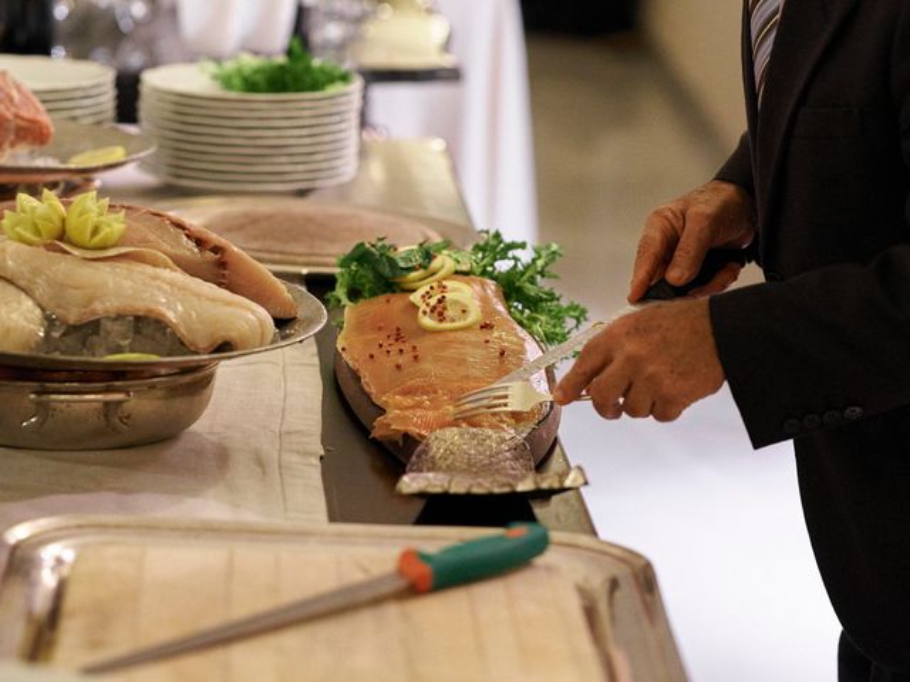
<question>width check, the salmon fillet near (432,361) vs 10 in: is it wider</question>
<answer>No</answer>
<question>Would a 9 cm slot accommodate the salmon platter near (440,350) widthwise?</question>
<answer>No</answer>
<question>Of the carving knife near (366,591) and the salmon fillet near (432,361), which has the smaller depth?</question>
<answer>The carving knife</answer>
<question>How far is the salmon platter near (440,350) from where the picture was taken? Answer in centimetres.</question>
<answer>202.9 cm</answer>
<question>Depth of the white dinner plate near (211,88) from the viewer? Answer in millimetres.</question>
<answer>2999 mm</answer>
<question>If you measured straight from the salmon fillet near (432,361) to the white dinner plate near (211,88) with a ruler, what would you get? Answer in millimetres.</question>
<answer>1091 mm</answer>
